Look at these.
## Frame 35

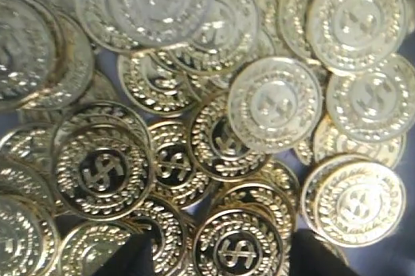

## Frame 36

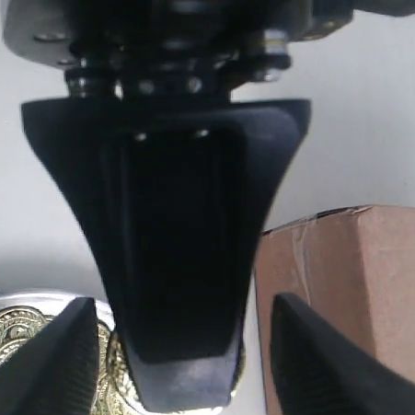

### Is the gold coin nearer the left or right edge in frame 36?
left

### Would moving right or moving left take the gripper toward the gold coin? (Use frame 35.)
right

